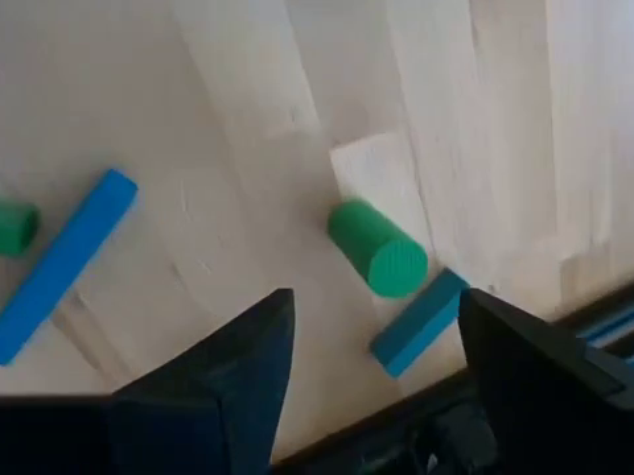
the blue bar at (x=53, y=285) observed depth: 7.1 inches
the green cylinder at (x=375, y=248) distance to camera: 7.3 inches
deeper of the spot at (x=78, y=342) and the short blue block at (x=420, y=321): The short blue block at (x=420, y=321)
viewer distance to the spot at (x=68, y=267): 7.1 inches
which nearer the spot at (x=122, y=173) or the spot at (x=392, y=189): The spot at (x=122, y=173)
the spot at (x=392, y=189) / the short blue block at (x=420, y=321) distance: 3.3 inches
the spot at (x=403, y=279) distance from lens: 7.5 inches
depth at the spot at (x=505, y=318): 3.4 inches
